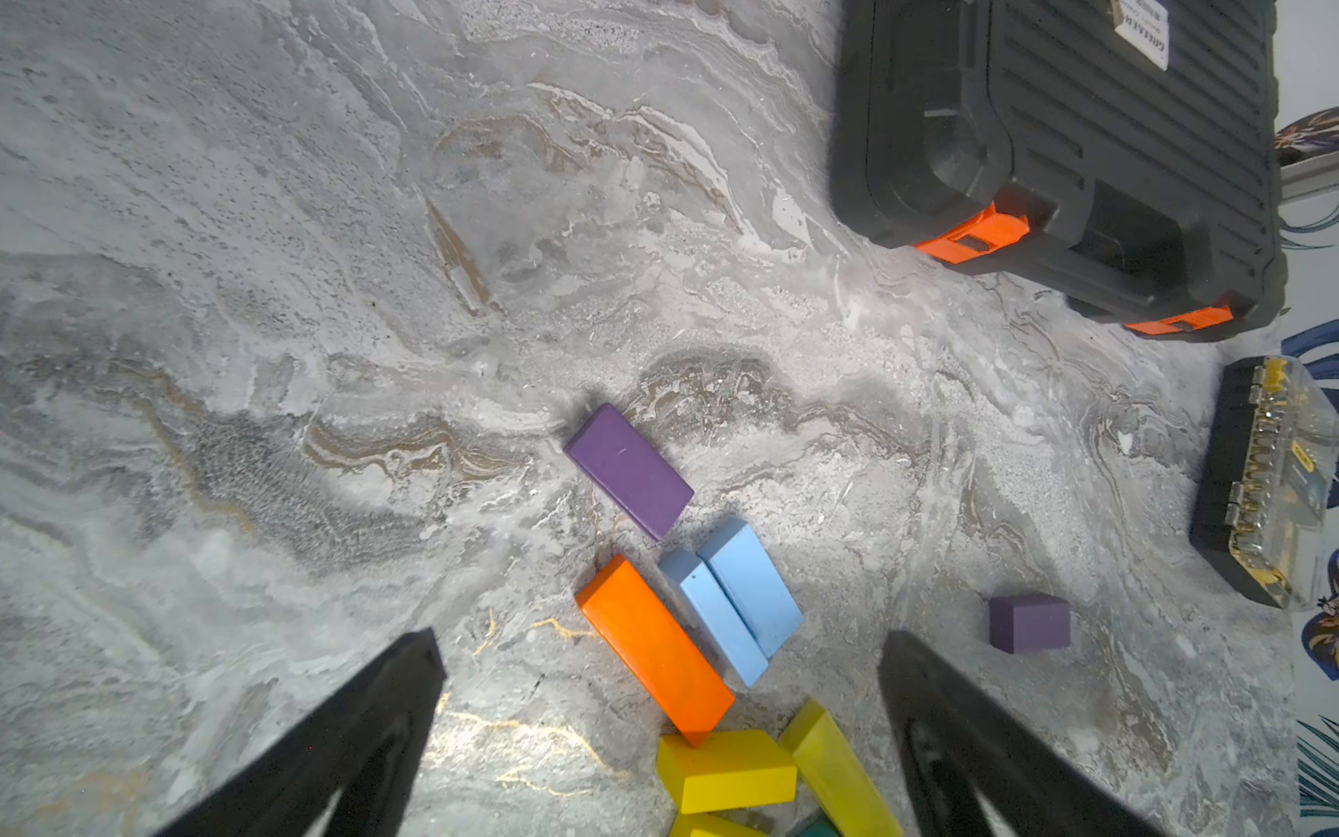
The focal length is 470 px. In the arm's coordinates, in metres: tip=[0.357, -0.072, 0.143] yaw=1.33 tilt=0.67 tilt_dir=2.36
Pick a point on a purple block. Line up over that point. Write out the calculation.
Purple block: at (611, 451)
Where the gripper would land: (551, 541)
Gap right in the picture ≈ 0.023 m
Gap up in the picture ≈ 0.039 m
Picture right, in the arm's axes = (cos(yaw), sin(yaw)) = (cos(1.33), sin(1.33)) = (0.238, 0.971)
Picture up, in the arm's axes = (-sin(yaw), cos(yaw)) = (-0.971, 0.238)
Move = gap right × picture right + gap up × picture up = 0.023 × (0.238, 0.971) + 0.039 × (-0.971, 0.238) = (-0.032, 0.032) m
Goal = tip + move = (0.357, -0.072) + (-0.032, 0.032) = (0.325, -0.040) m
Length of the move = √((-0.032)² + 0.032²) = 0.045 m
Lined up before the move (within 0.02 m)? 0.045 ≥ 0.02, so no
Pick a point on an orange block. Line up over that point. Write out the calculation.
Orange block: at (621, 605)
Where the gripper would land: (551, 541)
Gap right in the picture ≈ 0.029 m
Gap up in the picture ≈ -0.026 m
Picture right, in the arm's axes = (cos(yaw), sin(yaw)) = (cos(1.33), sin(1.33)) = (0.238, 0.971)
Picture up, in the arm's axes = (-sin(yaw), cos(yaw)) = (-0.971, 0.238)
Move = gap right × picture right + gap up × picture up = 0.029 × (0.238, 0.971) + (-0.026) × (-0.971, 0.238) = (0.032, 0.022) m
Goal = tip + move = (0.357, -0.072) + (0.032, 0.022) = (0.389, -0.050) m
Length of the move = √(0.032² + 0.022²) = 0.039 m
Lined up before the move (within 0.02 m)? 0.039 ≥ 0.02, so no
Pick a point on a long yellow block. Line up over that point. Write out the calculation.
Long yellow block: at (853, 803)
Where the gripper would land: (551, 541)
Gap right in the picture ≈ 0.160 m
Gap up in the picture ≈ -0.139 m
Picture right, in the arm's axes = (cos(yaw), sin(yaw)) = (cos(1.33), sin(1.33)) = (0.238, 0.971)
Picture up, in the arm's axes = (-sin(yaw), cos(yaw)) = (-0.971, 0.238)
Move = gap right × picture right + gap up × picture up = 0.160 × (0.238, 0.971) + (-0.139) × (-0.971, 0.238) = (0.173, 0.122) m
Goal = tip + move = (0.357, -0.072) + (0.173, 0.122) = (0.530, 0.050) m
Length of the move = √(0.173² + 0.122²) = 0.212 m
Lined up before the move (within 0.02 m)? 0.212 ≥ 0.02, so no
